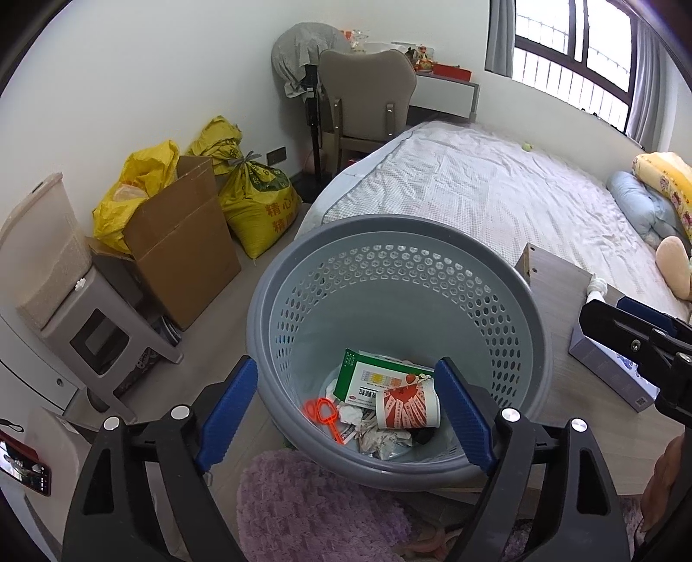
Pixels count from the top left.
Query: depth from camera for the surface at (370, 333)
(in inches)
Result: About 15.4 inches.
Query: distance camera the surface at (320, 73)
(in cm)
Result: I'd estimate 95.8 centimeters.
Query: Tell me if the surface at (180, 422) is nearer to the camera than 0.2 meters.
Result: Yes.
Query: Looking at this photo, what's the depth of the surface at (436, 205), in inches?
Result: Looks like 21.0 inches.
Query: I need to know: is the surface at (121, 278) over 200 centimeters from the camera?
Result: No.
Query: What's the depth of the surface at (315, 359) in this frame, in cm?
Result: 35.3 centimeters, roughly.
